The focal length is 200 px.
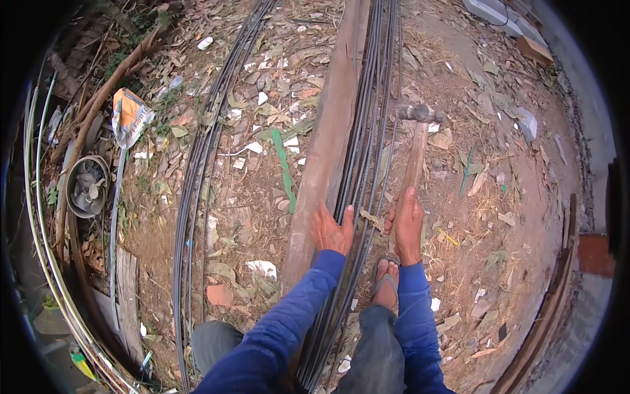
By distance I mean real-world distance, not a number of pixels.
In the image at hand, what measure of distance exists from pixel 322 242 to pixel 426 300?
0.269 meters

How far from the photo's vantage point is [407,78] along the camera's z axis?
601 millimetres

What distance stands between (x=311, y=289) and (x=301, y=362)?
463 mm

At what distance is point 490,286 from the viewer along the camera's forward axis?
1.768 feet

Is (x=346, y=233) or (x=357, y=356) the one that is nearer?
(x=357, y=356)

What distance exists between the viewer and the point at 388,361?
0.790 ft

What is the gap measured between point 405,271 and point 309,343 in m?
0.459

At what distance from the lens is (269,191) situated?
67.7 cm

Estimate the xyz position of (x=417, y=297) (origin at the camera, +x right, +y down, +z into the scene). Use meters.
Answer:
(0.205, 0.175, 0.331)

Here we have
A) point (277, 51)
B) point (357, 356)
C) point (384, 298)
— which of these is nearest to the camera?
point (357, 356)

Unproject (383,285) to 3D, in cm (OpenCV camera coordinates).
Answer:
(22.2, 24.5, 58.2)

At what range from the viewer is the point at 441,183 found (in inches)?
23.54

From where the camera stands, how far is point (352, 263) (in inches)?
24.49

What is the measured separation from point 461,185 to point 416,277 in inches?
18.45

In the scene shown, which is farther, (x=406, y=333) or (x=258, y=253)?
(x=258, y=253)

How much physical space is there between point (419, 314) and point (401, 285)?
77 mm

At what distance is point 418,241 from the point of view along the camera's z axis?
349mm

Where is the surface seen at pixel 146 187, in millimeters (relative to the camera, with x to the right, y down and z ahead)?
(-764, -94, 684)

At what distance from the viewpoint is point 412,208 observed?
35.7 centimetres

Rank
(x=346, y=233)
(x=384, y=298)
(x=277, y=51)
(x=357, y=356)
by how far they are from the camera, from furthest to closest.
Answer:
1. (x=277, y=51)
2. (x=384, y=298)
3. (x=346, y=233)
4. (x=357, y=356)

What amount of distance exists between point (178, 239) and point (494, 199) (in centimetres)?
127.2

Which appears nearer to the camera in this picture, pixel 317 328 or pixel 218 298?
pixel 317 328

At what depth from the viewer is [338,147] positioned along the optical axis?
22.55 inches
